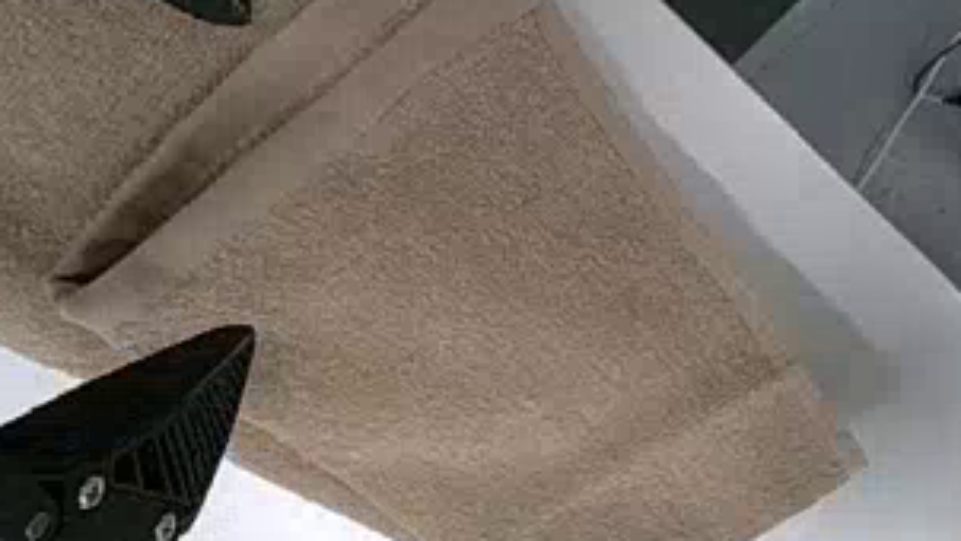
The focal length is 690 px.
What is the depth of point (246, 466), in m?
0.256
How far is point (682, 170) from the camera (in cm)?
25.0
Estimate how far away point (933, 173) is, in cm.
133.2
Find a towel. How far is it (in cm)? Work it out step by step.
Position in the image: (533, 393)
Edge pixels: (262, 468), (664, 181)
Apparent size = sqrt((664 - 262)^2 + (468 - 181)^2) = 494 px
True size: about 18.3 cm
Depth = focal length * true size / apparent size = 690 * 18.3 / 494 = 25.6 cm
